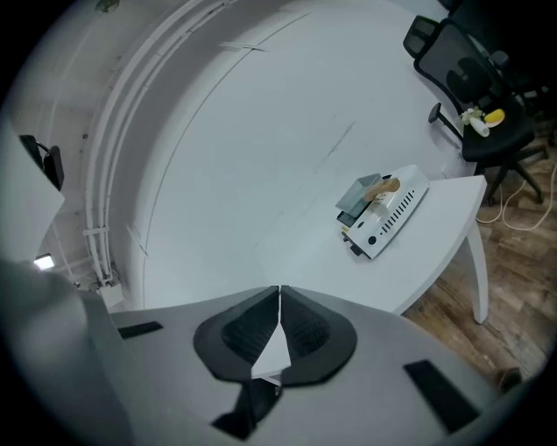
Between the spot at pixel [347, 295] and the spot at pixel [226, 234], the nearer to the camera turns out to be the spot at pixel [347, 295].
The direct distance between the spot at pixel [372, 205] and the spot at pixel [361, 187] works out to 0.213 m.
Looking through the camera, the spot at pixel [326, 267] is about 0.511 m away.
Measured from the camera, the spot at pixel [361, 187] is 0.489 m away.
